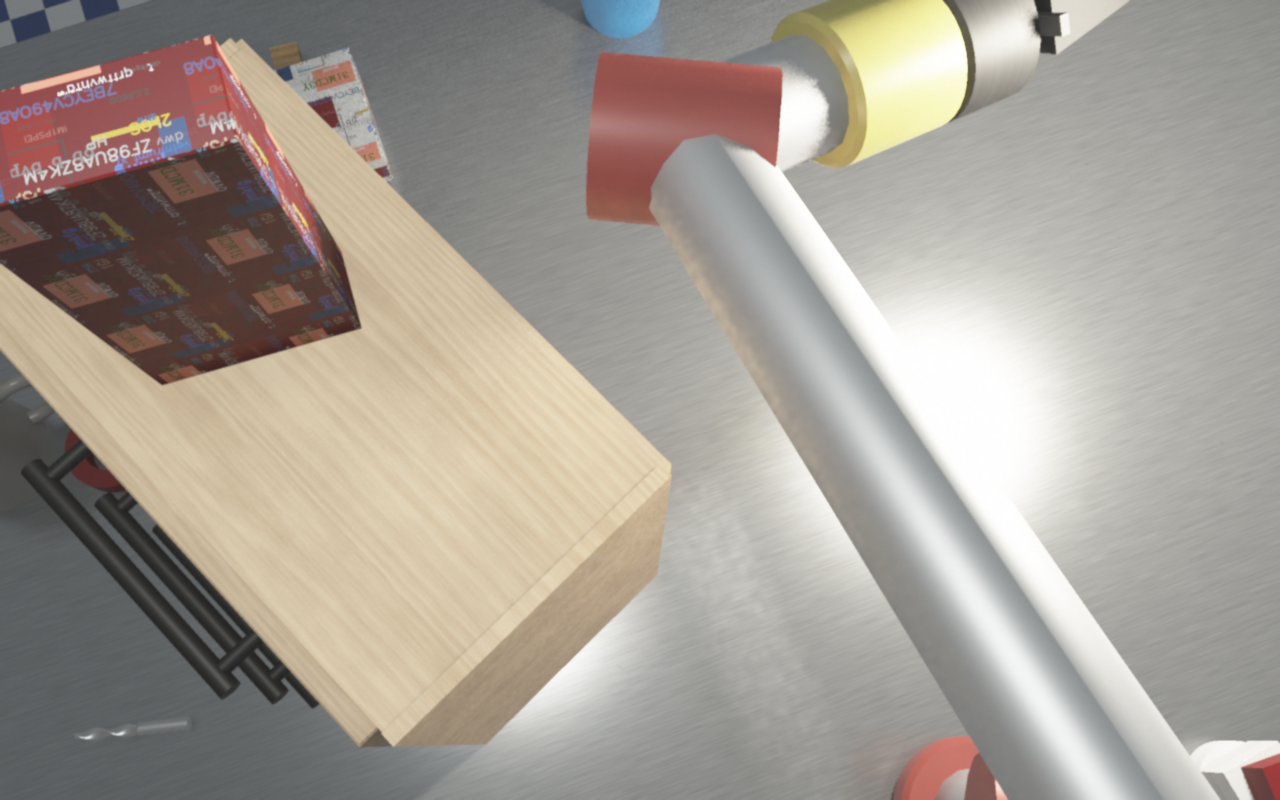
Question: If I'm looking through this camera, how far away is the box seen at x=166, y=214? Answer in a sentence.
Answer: It's about 43.3 cm away.

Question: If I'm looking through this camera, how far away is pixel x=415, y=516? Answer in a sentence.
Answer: It's about 56.5 cm away.

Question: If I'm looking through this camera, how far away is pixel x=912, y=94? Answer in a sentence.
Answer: It's about 58.9 cm away.

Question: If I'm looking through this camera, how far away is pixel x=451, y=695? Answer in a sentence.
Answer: It's about 56.0 cm away.

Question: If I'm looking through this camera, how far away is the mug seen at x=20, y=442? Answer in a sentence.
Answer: It's about 88.1 cm away.

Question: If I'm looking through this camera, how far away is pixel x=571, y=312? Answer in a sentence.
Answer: It's about 95.9 cm away.

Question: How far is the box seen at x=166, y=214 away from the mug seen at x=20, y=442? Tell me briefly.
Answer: Approximately 52.4 cm.

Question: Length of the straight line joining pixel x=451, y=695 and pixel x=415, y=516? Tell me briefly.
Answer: approx 7.7 cm

